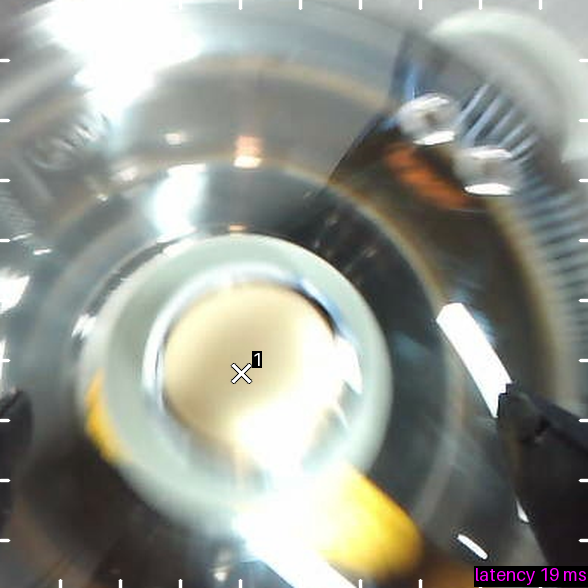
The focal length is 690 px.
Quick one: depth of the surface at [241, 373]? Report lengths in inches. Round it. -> 6 in
